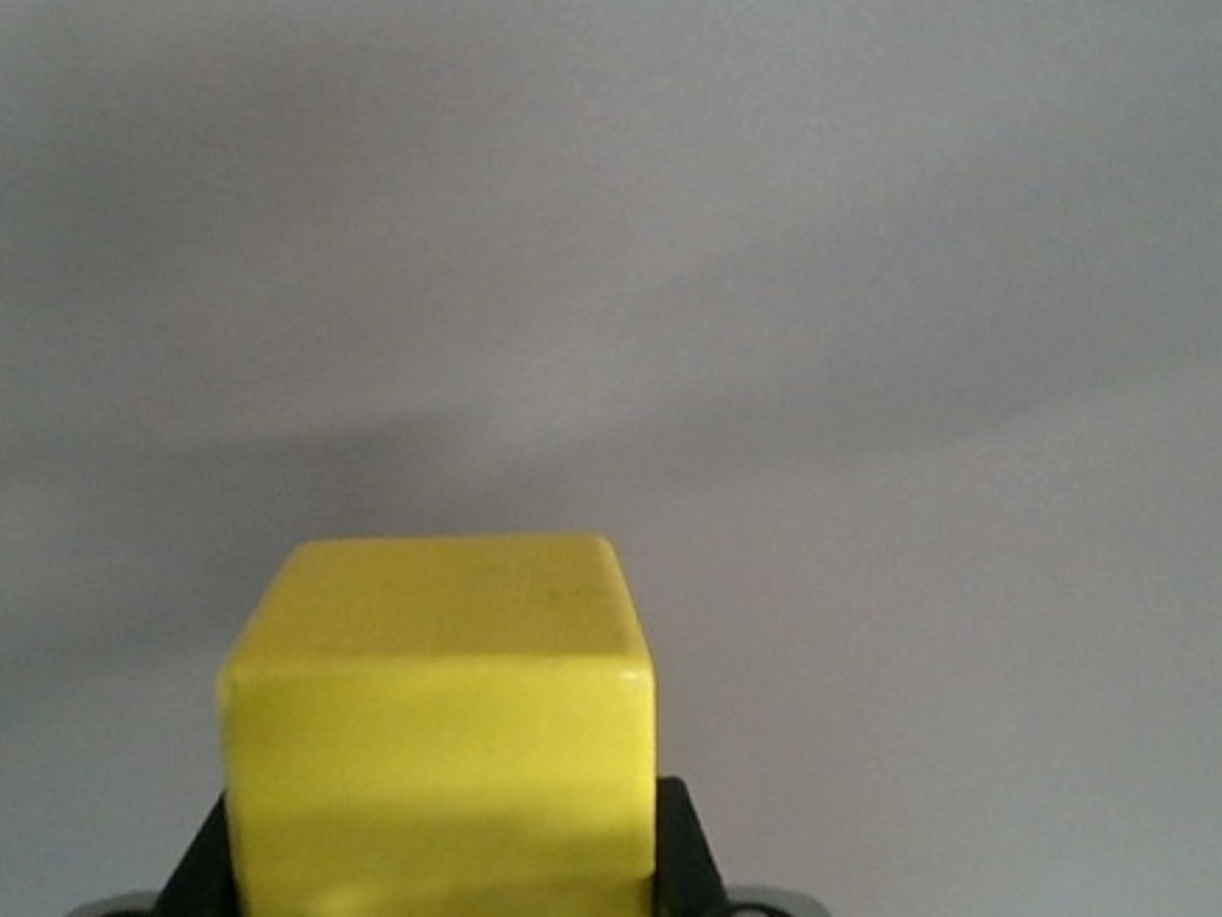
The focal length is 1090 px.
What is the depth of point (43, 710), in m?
0.277
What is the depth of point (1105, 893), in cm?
33.7
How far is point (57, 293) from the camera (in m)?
0.229
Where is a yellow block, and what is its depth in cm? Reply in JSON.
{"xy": [438, 696], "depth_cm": 12.8}
